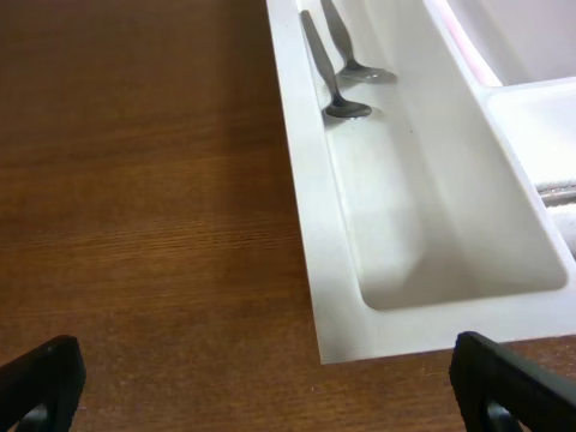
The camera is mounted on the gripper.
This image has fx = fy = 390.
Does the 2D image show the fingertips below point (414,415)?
no
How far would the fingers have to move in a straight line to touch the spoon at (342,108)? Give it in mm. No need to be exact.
192 millimeters
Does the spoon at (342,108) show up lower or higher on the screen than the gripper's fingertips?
higher
